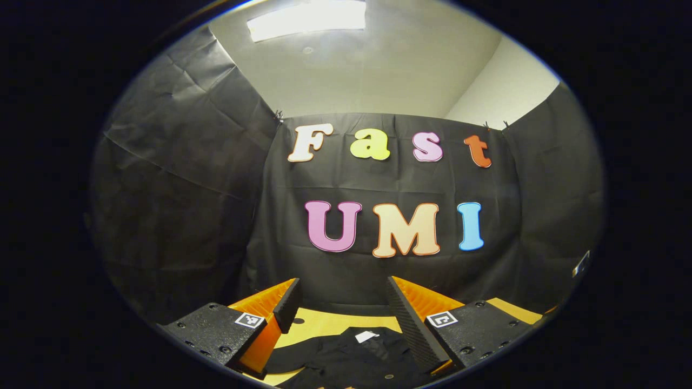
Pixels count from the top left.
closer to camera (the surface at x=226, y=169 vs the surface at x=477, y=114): The surface at x=226, y=169
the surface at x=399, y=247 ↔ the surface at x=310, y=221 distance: 48.6 cm
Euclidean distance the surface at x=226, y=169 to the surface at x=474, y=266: 132.3 cm
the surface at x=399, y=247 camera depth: 76.3 cm
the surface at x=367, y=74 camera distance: 147.7 cm
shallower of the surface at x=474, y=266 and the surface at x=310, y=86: The surface at x=474, y=266
